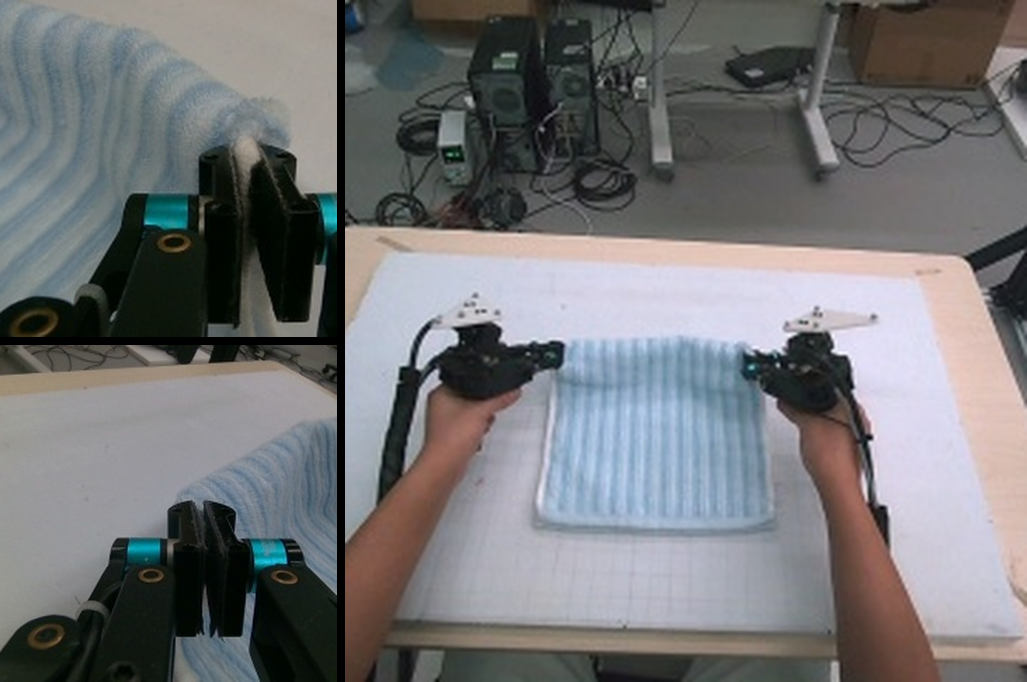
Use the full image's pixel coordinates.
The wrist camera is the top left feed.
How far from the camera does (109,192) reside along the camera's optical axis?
0.19 meters

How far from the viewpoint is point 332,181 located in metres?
0.17

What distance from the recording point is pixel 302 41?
0.23 m

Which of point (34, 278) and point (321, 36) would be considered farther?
point (321, 36)

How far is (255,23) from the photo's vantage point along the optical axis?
0.835 ft

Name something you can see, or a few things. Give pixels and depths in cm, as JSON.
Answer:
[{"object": "towel", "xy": [25, 129], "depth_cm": 22.2}]

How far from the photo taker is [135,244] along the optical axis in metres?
0.08

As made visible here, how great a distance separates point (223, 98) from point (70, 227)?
93 mm

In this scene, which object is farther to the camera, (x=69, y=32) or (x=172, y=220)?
(x=69, y=32)

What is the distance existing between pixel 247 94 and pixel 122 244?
158 mm

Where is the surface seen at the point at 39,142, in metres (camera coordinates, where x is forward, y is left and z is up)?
(0.216, 0.067, 0.014)

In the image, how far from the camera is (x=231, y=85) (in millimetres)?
222

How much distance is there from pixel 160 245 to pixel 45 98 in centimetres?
15.6

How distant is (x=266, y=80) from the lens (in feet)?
0.72

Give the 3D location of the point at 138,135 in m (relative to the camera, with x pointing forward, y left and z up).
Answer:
(0.169, 0.012, 0.014)

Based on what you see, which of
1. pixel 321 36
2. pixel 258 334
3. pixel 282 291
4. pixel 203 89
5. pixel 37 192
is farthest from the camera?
pixel 321 36

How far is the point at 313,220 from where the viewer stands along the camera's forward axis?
75 mm

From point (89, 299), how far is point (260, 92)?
0.577 feet
